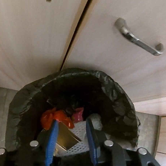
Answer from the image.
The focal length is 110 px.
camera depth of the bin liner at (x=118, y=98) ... 8.4 inches.
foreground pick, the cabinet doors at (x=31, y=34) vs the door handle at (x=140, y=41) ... The door handle.
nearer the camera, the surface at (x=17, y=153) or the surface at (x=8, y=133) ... The surface at (x=17, y=153).
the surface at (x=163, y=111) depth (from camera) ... 23.6 inches.
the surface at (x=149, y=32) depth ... 3.9 inches.
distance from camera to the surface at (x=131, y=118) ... 8.2 inches.
